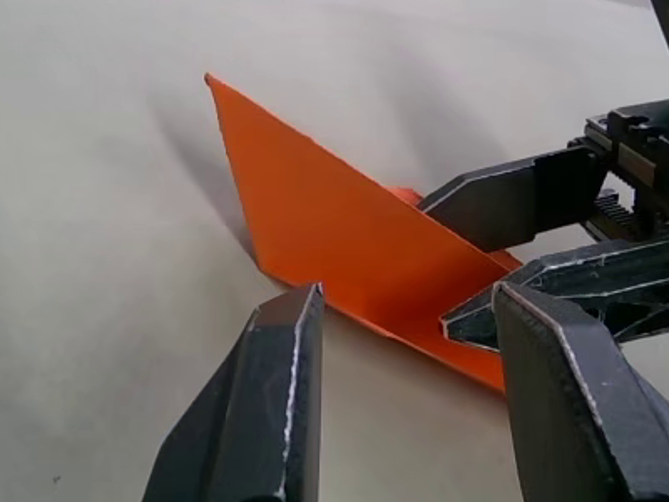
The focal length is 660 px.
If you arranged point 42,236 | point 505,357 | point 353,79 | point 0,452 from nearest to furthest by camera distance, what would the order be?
point 505,357 → point 0,452 → point 42,236 → point 353,79

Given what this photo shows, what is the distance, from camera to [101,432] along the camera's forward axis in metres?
0.140

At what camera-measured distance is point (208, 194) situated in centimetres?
19.4

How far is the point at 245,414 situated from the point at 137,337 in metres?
0.097

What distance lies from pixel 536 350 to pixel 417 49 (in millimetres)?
257

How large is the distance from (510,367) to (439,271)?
0.096 metres

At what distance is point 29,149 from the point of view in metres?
0.172

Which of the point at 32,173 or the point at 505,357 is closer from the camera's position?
the point at 505,357

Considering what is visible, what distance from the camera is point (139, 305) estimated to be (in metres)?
0.162

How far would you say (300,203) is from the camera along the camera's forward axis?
0.182 m

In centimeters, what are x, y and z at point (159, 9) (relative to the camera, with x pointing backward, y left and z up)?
(-23.1, 6.1, 8.4)

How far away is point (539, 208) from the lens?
0.726 feet

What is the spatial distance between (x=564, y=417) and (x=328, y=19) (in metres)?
0.249

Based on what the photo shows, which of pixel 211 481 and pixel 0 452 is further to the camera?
pixel 0 452

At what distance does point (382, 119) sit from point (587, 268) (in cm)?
12.3

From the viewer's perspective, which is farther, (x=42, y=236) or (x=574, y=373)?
(x=42, y=236)

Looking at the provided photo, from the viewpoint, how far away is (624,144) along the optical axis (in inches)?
7.73

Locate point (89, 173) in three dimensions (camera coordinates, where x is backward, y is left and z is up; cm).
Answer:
(-17.7, 6.5, 2.1)

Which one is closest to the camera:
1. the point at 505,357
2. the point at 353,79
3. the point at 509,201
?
the point at 505,357

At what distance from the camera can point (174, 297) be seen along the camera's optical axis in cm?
16.9

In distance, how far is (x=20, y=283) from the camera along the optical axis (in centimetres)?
15.0

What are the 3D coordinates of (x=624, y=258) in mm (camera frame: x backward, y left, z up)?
(-164, -73, -2)
